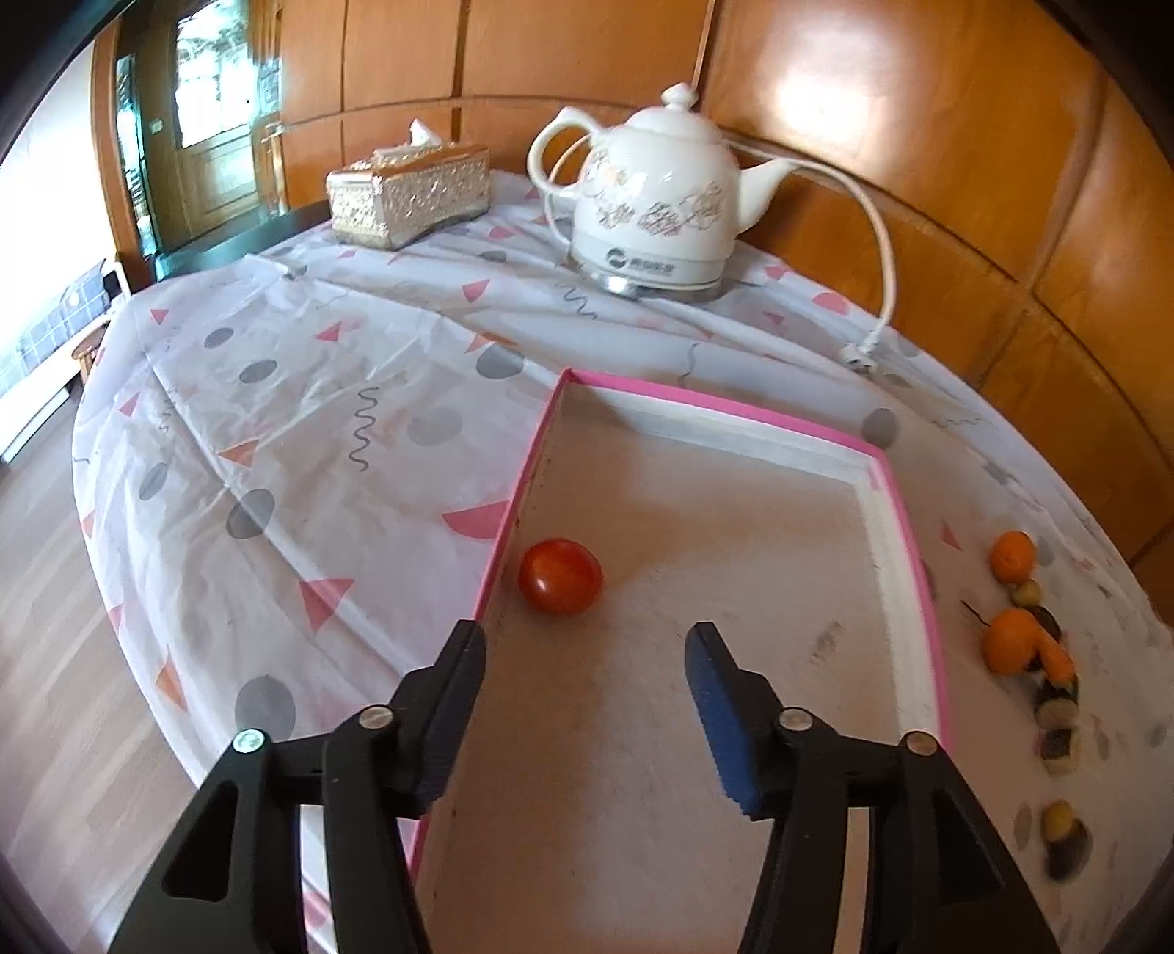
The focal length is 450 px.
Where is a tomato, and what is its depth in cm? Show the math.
Position in the image: (560, 577)
Opposite edges: (519, 568), (601, 585)
Apparent span = √((601 − 519)² + (585 − 568)²) = 84 px
Real span ≈ 3.0 cm
Distance from the camera = focal length × real span / apparent span = 450 × 3.0 / 84 = 16.1 cm
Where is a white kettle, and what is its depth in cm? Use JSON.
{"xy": [662, 197], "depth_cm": 28.3}
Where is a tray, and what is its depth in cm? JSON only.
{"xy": [585, 826], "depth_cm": 12.4}
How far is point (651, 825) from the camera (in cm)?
12.6
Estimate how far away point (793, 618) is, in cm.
18.1
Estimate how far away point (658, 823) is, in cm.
12.7
